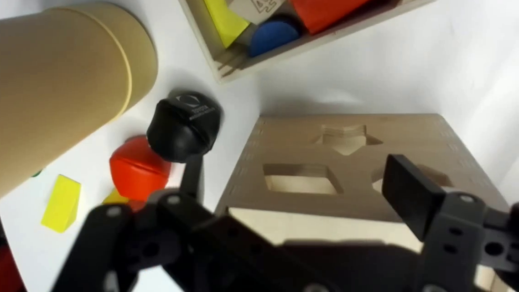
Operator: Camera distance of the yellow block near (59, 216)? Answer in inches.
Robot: 15 in
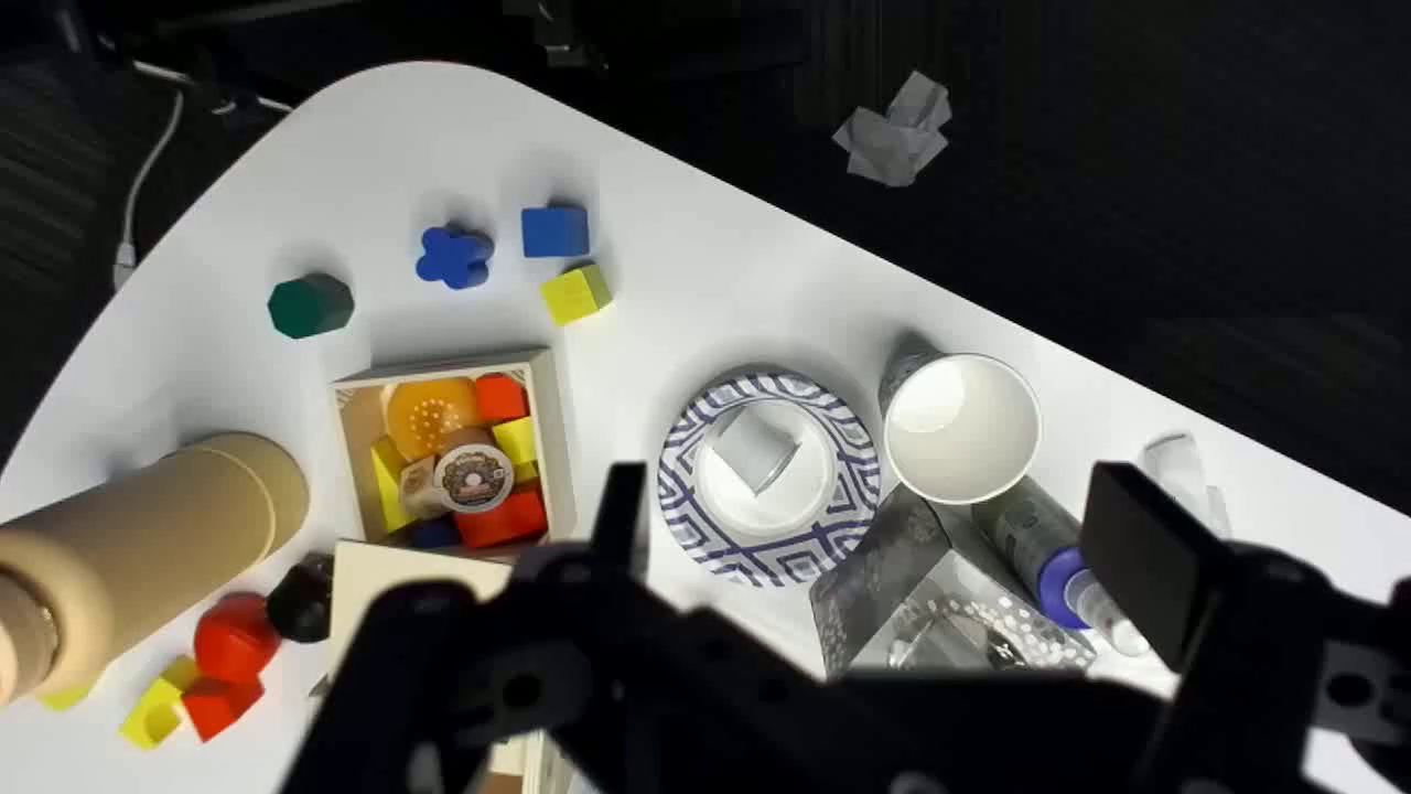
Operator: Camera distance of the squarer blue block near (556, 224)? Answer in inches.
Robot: 20 in
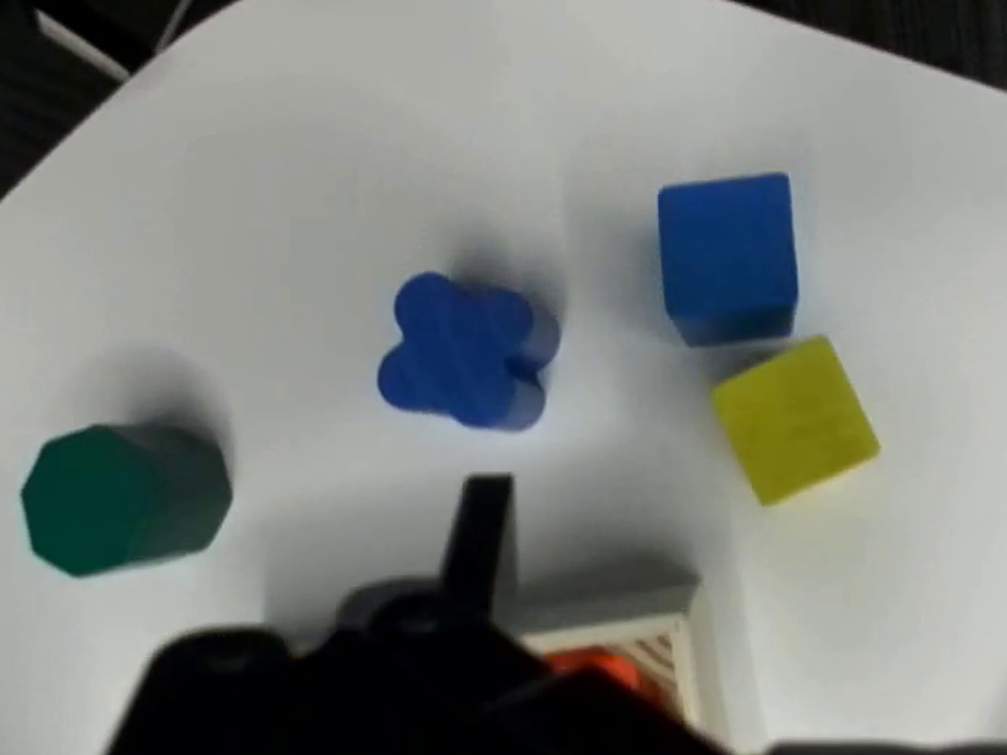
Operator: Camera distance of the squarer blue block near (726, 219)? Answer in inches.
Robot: 9 in
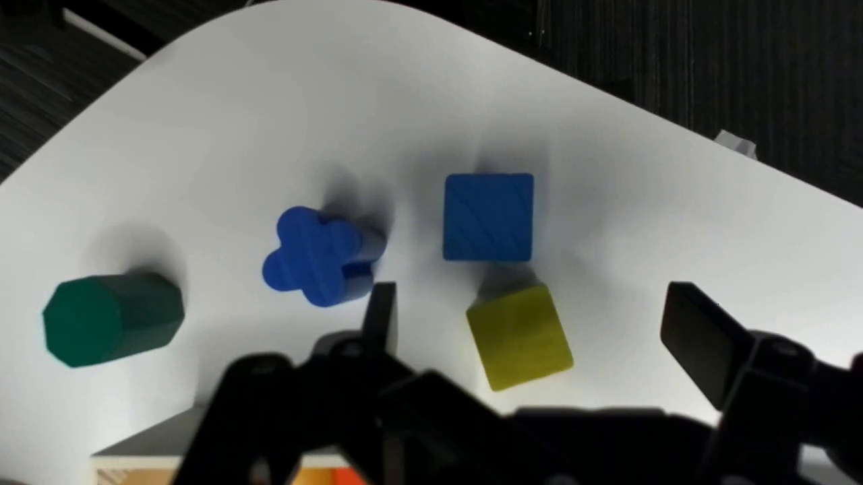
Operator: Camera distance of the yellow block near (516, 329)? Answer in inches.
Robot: 7 in
